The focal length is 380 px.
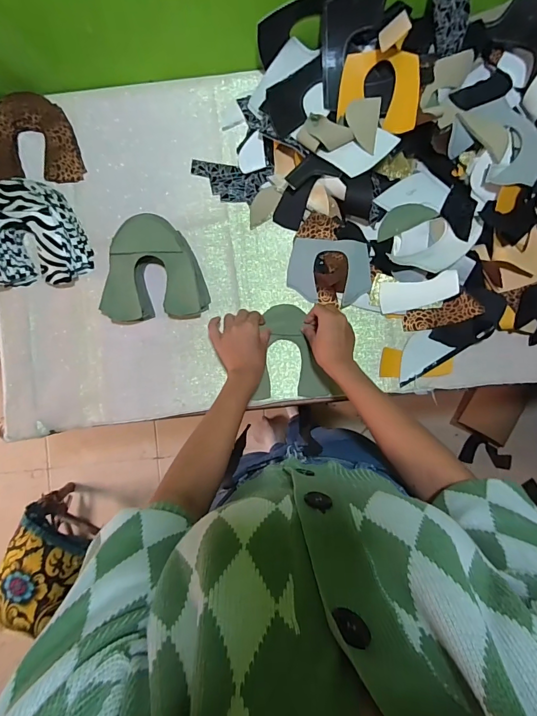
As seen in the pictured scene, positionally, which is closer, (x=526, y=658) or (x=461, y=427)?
(x=526, y=658)

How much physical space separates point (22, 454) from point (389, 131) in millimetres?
1518

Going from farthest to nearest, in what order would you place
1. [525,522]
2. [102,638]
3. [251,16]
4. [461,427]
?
[461,427] → [251,16] → [525,522] → [102,638]

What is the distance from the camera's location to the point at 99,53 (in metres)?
0.633

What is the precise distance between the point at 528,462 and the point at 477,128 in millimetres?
1189

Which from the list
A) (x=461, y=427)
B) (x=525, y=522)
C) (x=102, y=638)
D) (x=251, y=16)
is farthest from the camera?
(x=461, y=427)

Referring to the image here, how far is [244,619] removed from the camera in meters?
0.213

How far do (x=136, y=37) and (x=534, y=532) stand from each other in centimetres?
82.9

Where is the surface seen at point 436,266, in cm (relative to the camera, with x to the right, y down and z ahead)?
(27.3, -14.9, 62.7)

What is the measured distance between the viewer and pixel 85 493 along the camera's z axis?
1.405m

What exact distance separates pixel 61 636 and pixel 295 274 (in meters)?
0.567

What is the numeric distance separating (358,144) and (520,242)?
31.2 centimetres

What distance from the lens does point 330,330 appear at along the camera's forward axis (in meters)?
0.578

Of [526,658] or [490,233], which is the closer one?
[526,658]

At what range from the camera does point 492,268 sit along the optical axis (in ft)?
1.987

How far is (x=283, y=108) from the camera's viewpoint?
2.118ft

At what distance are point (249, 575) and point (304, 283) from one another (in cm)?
50.9

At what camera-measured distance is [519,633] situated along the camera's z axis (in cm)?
20.1

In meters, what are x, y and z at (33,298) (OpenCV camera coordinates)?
(-0.414, -0.105, 0.679)

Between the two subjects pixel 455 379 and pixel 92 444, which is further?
pixel 92 444

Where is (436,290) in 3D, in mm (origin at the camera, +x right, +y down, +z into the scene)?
(279, -112, 640)

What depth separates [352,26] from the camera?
1.972 feet

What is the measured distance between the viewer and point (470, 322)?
24.85 inches
